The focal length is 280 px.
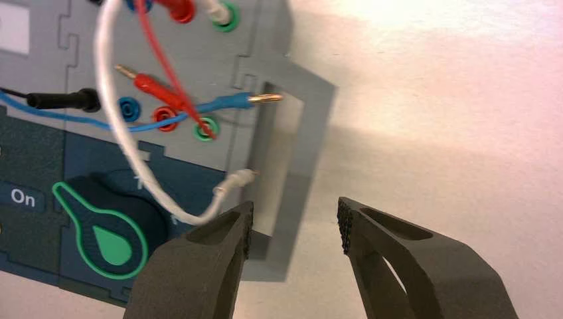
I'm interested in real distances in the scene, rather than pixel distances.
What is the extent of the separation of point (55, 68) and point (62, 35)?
1.9cm

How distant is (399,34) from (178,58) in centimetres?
16.3

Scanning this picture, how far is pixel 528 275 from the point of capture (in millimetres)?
240

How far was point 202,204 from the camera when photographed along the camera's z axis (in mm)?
164

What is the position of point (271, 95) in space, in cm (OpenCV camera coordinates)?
(-0.5, -3.2, 14.6)

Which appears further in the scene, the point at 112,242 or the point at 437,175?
the point at 437,175

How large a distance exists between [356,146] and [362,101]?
1.46 inches

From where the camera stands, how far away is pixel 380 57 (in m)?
0.218

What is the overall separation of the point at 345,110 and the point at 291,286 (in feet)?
0.566

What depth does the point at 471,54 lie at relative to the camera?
210 mm

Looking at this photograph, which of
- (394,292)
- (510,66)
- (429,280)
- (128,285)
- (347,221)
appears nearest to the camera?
(429,280)

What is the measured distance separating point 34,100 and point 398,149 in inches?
9.21

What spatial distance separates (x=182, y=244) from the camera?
0.087 meters

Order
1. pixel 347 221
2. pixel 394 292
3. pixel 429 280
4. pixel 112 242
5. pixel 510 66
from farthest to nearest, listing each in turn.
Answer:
pixel 510 66 → pixel 112 242 → pixel 347 221 → pixel 394 292 → pixel 429 280

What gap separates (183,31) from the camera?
0.146 m

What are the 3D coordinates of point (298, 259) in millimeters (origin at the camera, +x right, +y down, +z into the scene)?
(17, 95, 263)

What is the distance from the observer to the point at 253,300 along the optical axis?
27.8cm

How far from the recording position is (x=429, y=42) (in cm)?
21.2

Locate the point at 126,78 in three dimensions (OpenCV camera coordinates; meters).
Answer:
(-0.084, -0.044, 0.154)

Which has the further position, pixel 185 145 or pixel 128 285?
pixel 128 285

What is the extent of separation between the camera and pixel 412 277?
7.9 centimetres

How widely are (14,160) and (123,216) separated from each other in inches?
3.56
